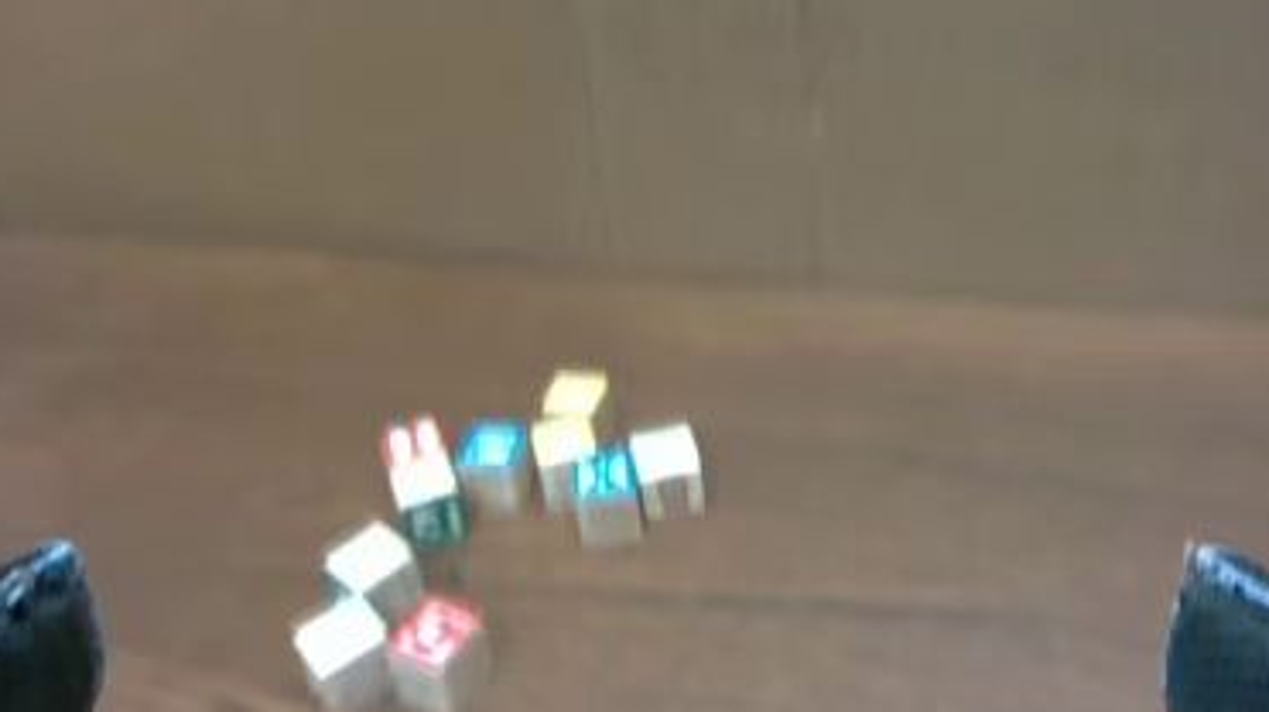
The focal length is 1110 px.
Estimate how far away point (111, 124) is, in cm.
92.3
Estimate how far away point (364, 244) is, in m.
0.867
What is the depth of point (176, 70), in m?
0.866
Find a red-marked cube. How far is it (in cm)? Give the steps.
Location: (442, 652)
Opposite edges: (415, 706), (464, 608)
Apparent size = √((464 - 415)² + (706 - 608)²) = 110 px
Actual size ≈ 4.4 cm
Distance from the camera = focal length × actual size / apparent size = 1110 × 4.4 / 110 = 44.4 cm
